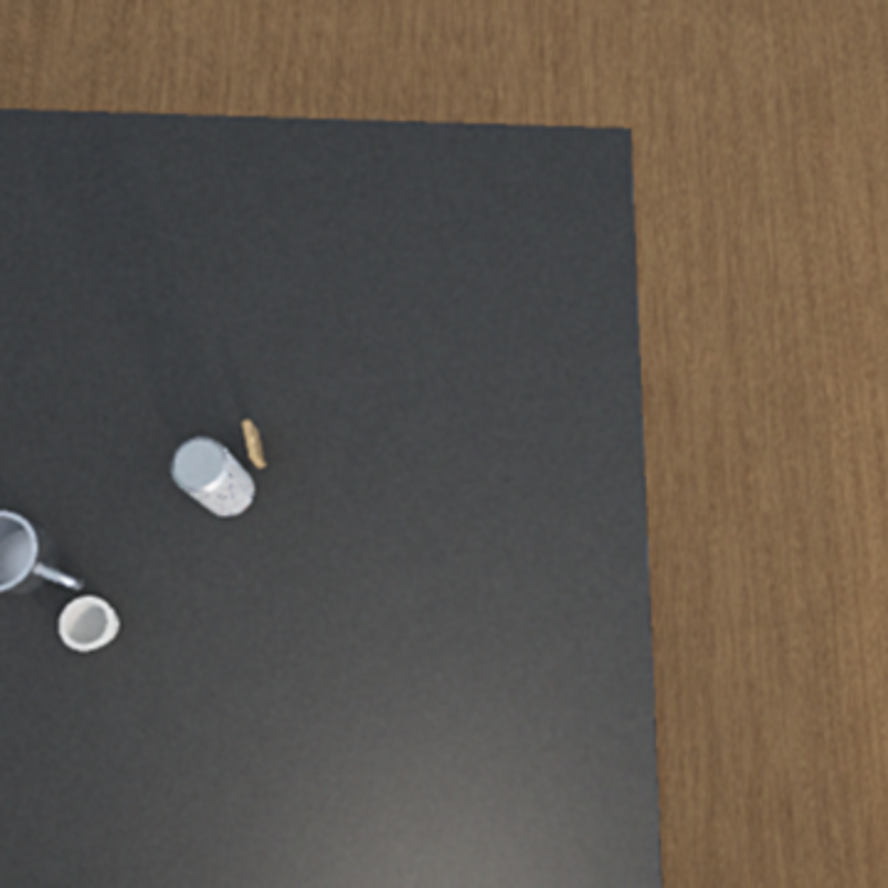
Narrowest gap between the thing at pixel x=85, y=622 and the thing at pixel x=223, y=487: 13 cm
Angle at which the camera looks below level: 76 deg
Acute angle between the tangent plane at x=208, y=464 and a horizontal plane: 1 deg
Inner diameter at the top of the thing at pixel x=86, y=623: 4 cm
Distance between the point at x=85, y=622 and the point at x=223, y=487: 23 cm
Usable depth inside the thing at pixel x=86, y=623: 3 cm
